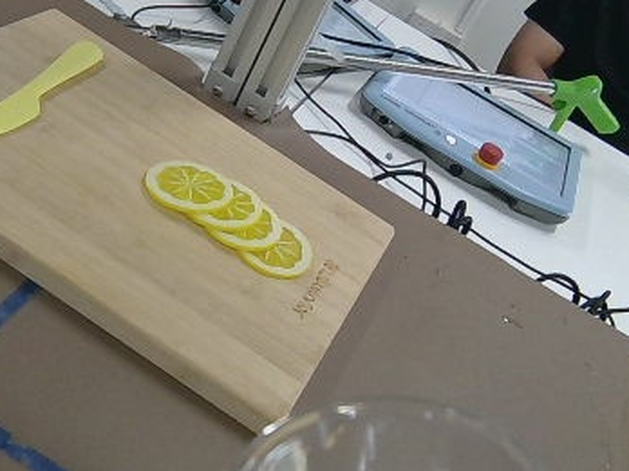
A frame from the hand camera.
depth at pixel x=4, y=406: 41.2 cm
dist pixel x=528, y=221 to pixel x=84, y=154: 62.7 cm
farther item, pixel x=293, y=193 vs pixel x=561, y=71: pixel x=561, y=71
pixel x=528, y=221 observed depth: 101.9 cm
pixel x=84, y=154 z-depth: 54.9 cm
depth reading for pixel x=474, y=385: 58.3 cm
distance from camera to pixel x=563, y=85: 116.5 cm
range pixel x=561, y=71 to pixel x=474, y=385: 118.9 cm
